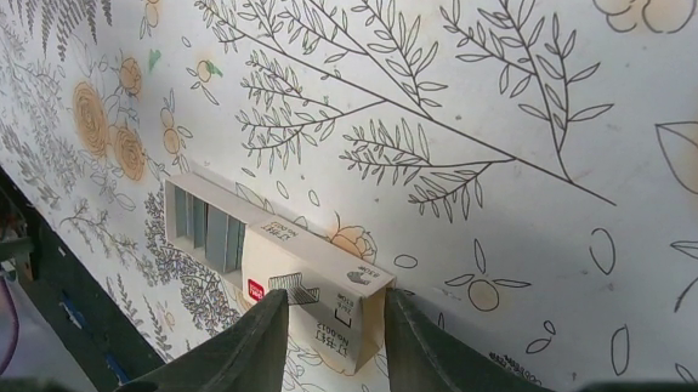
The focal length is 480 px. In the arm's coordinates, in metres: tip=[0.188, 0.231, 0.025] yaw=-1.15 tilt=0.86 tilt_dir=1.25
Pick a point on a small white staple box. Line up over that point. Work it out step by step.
Small white staple box: at (335, 290)
Spot straight below the gripper: (335, 299)
Offset right in the image ≈ 0.002 m
Offset up in the image ≈ 0.004 m
Image right, in the arm's axes = (cos(yaw), sin(yaw)) = (cos(-1.15), sin(-1.15)) = (0.408, -0.913)
Image up, in the arm's axes = (-sin(yaw), cos(yaw)) = (0.913, 0.408)
Move = offset right · image right + offset up · image up = 0.002 · (0.408, -0.913) + 0.004 · (0.913, 0.408) = (0.004, 0.000) m
Goal = tip + move = (0.188, 0.231) + (0.004, 0.000) = (0.192, 0.231) m
Length of the move = √(0.004² + 0.000²) = 0.004 m
Lined up before the move (within 0.02 m)? 0.004 < 0.02, so yes
